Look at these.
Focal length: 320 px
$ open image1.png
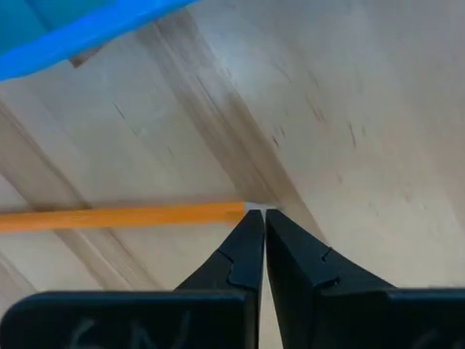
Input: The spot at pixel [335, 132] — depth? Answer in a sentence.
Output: Looking through the camera, the spot at pixel [335, 132] is about 10.4 cm away.
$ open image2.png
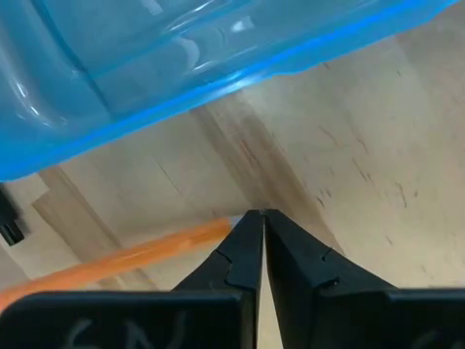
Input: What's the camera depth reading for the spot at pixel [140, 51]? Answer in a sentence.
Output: Along the camera's viewing axis, the spot at pixel [140, 51] is 10.0 cm out.
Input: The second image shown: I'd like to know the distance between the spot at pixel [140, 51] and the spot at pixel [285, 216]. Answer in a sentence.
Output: The straight-line distance between the spot at pixel [140, 51] and the spot at pixel [285, 216] is 6.9 cm.
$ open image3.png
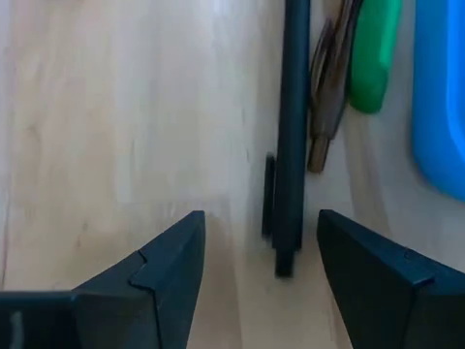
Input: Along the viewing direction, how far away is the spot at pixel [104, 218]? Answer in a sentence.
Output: In this image, the depth of the spot at pixel [104, 218] is roughly 11.9 cm.
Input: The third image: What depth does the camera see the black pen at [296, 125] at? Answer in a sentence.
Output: The camera is separated from the black pen at [296, 125] by 10.8 cm.
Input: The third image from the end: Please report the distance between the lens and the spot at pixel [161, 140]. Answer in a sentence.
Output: The photo places the spot at pixel [161, 140] at a depth of 11.3 cm.
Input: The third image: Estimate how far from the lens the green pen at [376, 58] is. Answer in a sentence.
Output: The green pen at [376, 58] lies at roughly 10.1 cm from the camera.
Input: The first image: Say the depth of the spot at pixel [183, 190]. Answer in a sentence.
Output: The depth at the spot at pixel [183, 190] is 12.0 cm.
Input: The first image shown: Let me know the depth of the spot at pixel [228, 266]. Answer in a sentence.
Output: The spot at pixel [228, 266] appears at a camera distance of 6.7 cm.
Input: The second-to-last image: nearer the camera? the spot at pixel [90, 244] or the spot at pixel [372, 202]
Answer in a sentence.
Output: Between the spot at pixel [90, 244] and the spot at pixel [372, 202], the one that comes first in depth is the spot at pixel [372, 202].
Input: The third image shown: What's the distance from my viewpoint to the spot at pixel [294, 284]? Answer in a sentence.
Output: The depth of the spot at pixel [294, 284] is 10.9 cm.
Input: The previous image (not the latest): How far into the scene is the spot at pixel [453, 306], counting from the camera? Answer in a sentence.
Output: Relative to the camera, the spot at pixel [453, 306] sits at a depth of 3.4 cm.
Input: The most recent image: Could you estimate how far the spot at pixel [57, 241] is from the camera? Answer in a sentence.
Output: The depth at the spot at pixel [57, 241] is 11.9 cm.
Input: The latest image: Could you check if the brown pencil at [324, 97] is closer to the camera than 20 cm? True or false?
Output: True.
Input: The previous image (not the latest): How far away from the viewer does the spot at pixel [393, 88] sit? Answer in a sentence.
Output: The spot at pixel [393, 88] is at a depth of 9.0 cm.
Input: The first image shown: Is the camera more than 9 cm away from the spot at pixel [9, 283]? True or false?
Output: True.
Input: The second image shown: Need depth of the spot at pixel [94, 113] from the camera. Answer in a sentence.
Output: The spot at pixel [94, 113] lies at roughly 10.9 cm from the camera.
